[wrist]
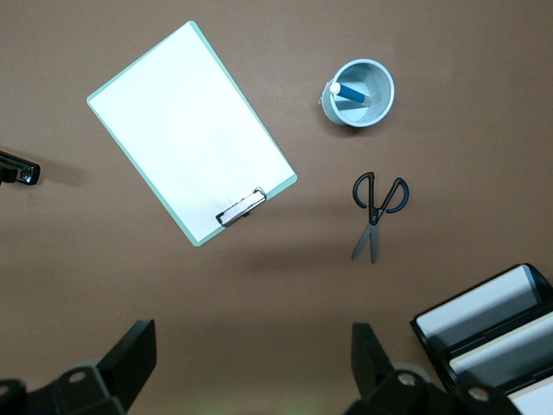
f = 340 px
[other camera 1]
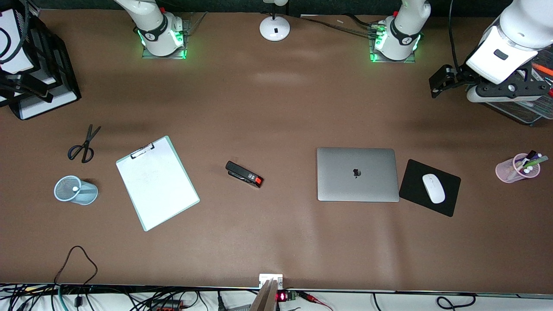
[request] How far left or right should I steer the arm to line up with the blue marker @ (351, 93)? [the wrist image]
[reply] Best guess: 4.7 inches to the right.
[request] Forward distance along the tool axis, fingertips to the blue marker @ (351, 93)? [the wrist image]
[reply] 13.4 inches forward.
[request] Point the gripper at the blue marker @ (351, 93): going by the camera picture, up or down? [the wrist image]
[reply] Up, toward the blue marker @ (351, 93).
